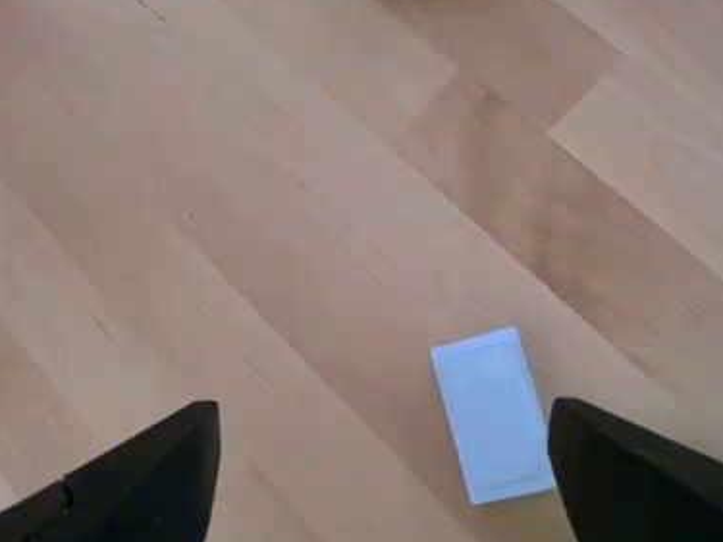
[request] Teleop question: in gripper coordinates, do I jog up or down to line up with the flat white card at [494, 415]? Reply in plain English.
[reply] It's down in the gripper's frame.
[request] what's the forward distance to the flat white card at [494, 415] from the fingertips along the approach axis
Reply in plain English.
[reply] About 11.6 cm along the axis.
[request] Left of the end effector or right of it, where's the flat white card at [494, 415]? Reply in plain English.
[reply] The flat white card at [494, 415]? right.
